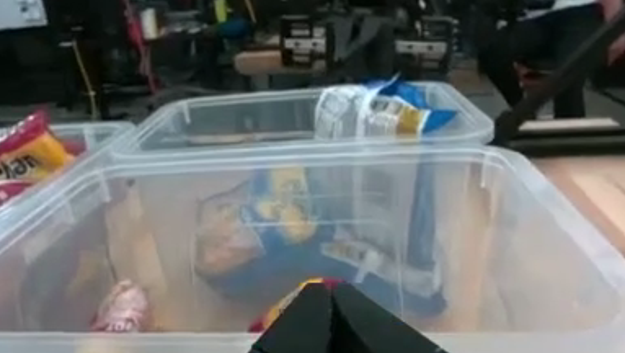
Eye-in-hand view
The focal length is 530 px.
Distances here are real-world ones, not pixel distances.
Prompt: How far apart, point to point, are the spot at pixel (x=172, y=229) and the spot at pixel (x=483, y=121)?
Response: Looks like 217 millimetres.

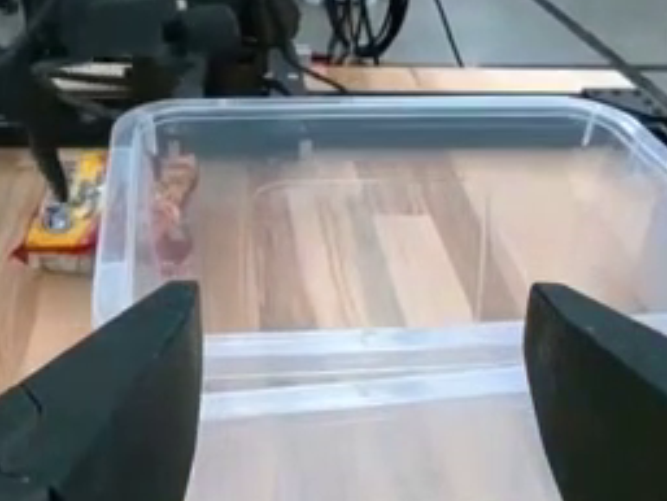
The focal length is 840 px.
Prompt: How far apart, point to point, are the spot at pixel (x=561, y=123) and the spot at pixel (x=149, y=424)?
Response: Looks like 400 millimetres.

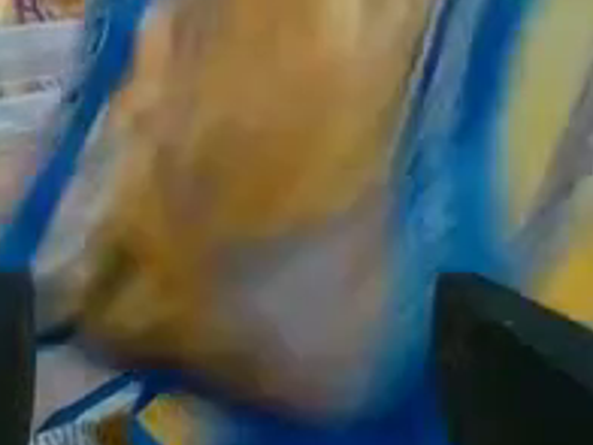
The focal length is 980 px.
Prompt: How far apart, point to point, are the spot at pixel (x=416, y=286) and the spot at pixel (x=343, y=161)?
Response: Looks like 28 millimetres.

